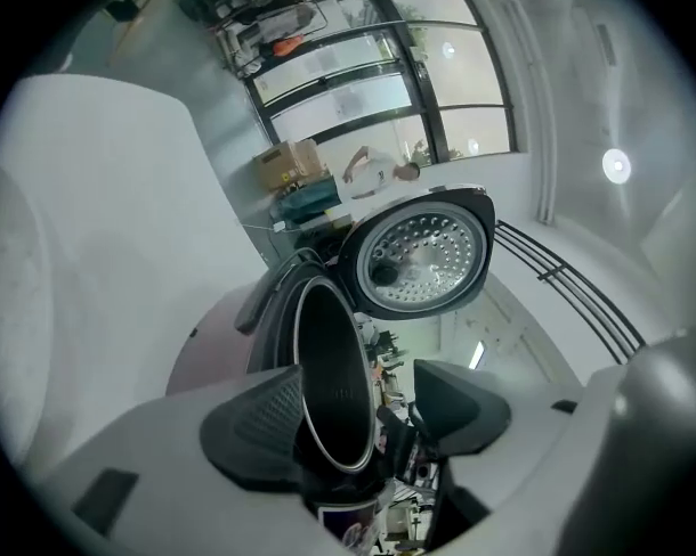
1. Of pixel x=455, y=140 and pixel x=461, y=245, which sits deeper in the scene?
pixel x=455, y=140
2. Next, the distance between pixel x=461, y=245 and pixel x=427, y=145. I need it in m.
3.16 m
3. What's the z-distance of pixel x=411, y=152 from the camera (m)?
2.36 m
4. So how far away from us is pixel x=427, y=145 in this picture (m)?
2.27 m
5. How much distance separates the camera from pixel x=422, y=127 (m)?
2.11 m
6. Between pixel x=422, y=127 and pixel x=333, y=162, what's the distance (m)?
1.60 m
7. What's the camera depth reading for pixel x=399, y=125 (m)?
2.14 m
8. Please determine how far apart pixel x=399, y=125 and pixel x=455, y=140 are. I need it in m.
1.01 m
